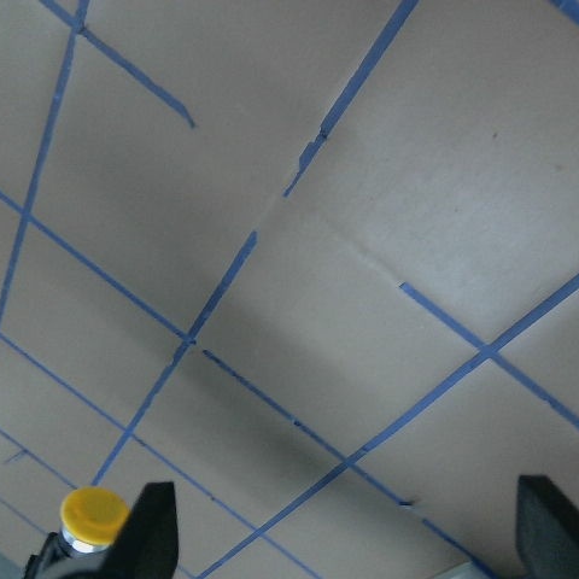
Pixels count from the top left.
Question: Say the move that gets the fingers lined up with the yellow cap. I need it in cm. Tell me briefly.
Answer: The offset is 16.5 centimeters to the left and 13.4 centimeters down.

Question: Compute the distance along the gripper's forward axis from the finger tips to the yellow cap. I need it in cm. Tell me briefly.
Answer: 23.8 centimeters.

